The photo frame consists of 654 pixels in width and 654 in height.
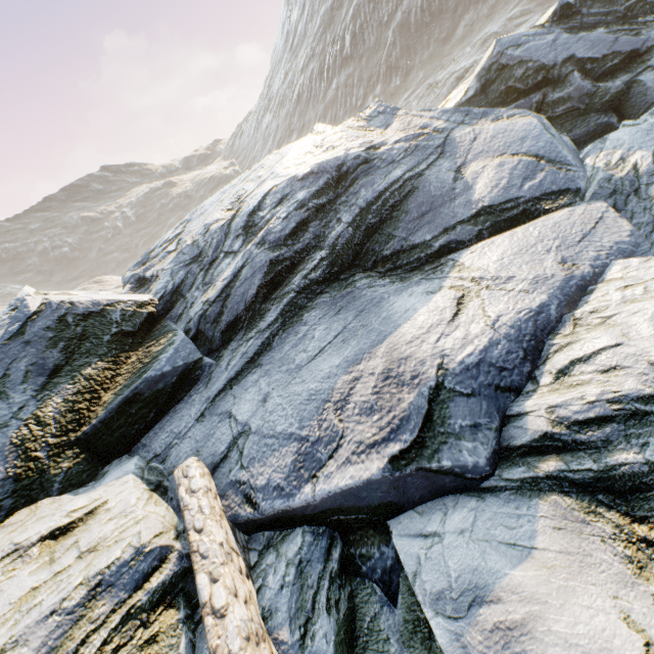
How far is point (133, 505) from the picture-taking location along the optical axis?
5414 millimetres

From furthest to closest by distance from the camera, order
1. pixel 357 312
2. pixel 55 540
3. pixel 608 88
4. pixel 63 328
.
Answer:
pixel 608 88, pixel 63 328, pixel 357 312, pixel 55 540

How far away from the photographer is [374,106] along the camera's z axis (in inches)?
547

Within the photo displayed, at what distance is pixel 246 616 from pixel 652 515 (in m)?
4.70

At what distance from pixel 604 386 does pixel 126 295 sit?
40.8 ft

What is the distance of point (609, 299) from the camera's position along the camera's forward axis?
17.0ft

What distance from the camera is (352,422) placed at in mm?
5441

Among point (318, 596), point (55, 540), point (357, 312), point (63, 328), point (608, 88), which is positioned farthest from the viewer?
point (608, 88)

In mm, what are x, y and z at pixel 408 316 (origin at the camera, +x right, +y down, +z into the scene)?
(1691, -223, 6805)

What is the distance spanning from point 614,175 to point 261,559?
1265cm

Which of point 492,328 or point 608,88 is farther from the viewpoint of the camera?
point 608,88

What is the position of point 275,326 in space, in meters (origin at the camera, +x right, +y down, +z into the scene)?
(-1.34, -0.01, 8.46)

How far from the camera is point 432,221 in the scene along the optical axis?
9047 mm

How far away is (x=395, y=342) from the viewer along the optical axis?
6320 millimetres

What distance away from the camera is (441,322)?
6305mm

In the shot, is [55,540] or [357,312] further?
[357,312]

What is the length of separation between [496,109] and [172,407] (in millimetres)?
13707

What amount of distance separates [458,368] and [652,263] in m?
3.45

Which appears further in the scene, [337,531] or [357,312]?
[357,312]

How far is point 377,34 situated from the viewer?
69438mm

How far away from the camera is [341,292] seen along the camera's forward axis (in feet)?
28.4

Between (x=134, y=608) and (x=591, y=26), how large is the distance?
74.6 feet

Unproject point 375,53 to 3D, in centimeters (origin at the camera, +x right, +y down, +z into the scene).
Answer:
(1027, -5784, 6919)
